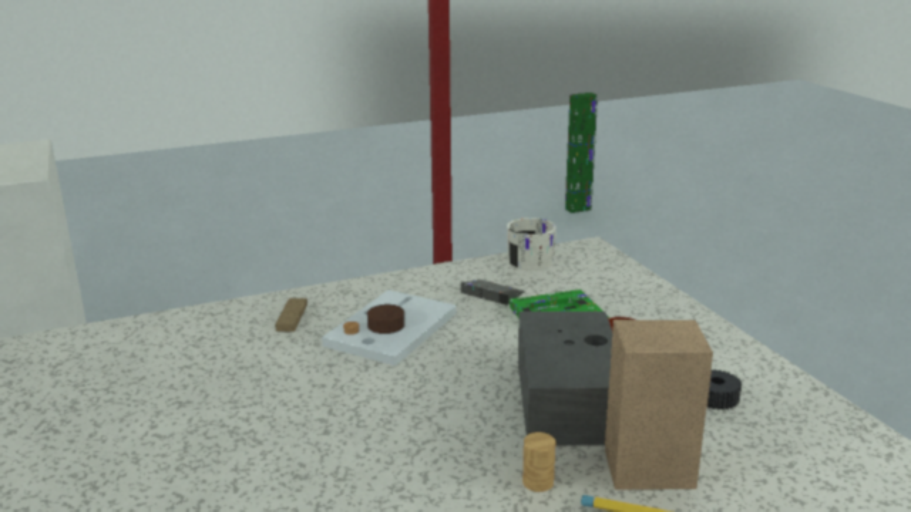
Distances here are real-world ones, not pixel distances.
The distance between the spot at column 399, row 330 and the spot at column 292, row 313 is 13.4 centimetres.
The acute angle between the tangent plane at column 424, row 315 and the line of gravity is 90 degrees.
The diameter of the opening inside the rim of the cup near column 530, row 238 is 5.7 centimetres.
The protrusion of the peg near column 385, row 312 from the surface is 1.7 centimetres.
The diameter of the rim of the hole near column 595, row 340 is 2.3 centimetres.
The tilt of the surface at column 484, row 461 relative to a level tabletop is 0 degrees.
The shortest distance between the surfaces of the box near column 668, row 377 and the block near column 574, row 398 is 0.9 centimetres.
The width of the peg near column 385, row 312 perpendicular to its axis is 4.2 centimetres.
